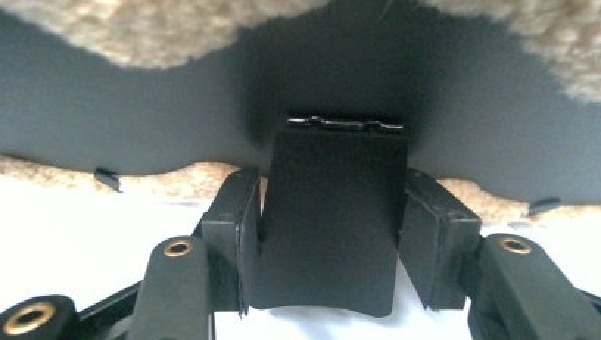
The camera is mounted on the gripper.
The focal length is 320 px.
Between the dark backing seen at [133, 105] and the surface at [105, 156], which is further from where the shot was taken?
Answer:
The surface at [105, 156] is more distant.
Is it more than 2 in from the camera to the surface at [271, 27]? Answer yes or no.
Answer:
yes
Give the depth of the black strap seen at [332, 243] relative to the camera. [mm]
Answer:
Roughly 90 mm.
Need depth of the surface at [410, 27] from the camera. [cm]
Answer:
It's roughly 7.6 cm from the lens.
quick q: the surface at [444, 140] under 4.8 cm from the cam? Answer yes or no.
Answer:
no
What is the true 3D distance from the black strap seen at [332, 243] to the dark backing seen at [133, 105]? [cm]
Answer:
I get 7.8 cm.
